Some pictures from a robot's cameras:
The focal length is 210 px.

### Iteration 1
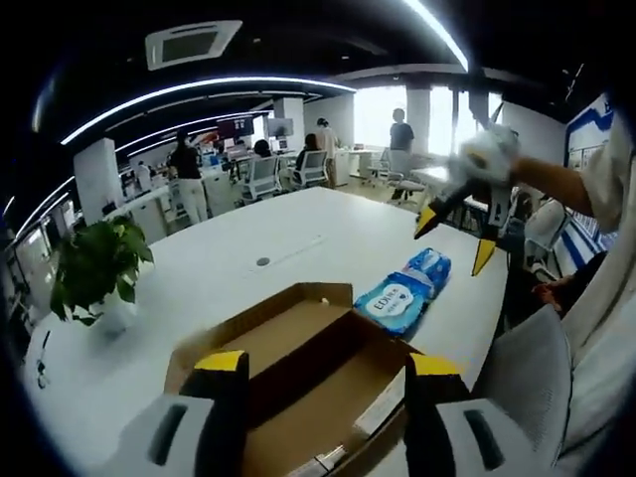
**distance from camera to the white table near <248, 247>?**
Roughly 0.67 m.


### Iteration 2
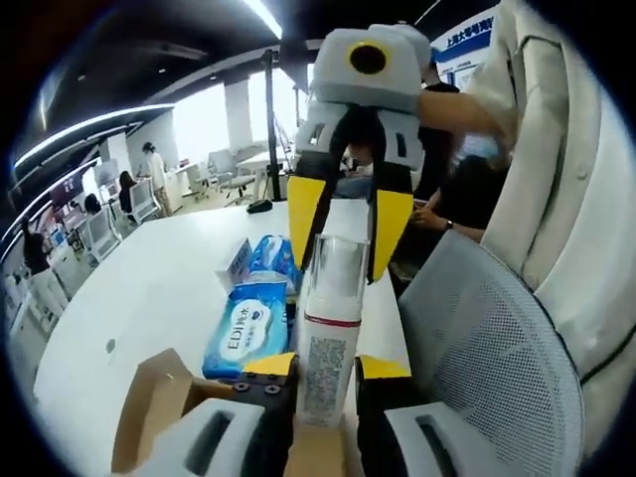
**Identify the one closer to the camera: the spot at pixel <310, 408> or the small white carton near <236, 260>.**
The spot at pixel <310, 408>.


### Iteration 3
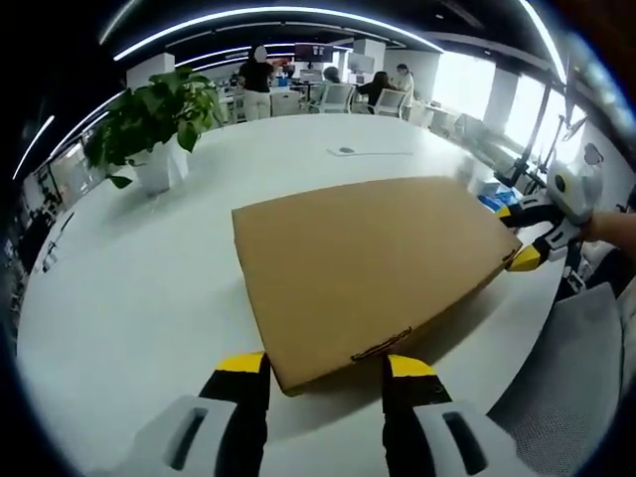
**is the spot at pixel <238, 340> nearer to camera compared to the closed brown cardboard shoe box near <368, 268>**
No.

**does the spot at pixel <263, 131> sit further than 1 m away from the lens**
No.

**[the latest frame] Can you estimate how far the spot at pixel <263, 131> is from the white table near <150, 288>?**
Roughly 0.66 m.

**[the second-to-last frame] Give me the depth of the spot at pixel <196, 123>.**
Roughly 3.16 m.

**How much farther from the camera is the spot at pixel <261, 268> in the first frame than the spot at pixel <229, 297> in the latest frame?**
0.35 m.

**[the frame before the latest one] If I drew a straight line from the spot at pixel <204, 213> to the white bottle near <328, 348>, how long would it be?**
Roughly 0.89 m.

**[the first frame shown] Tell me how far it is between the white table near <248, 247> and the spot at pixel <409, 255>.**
Roughly 0.52 m.

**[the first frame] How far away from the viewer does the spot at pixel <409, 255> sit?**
Roughly 0.60 m.

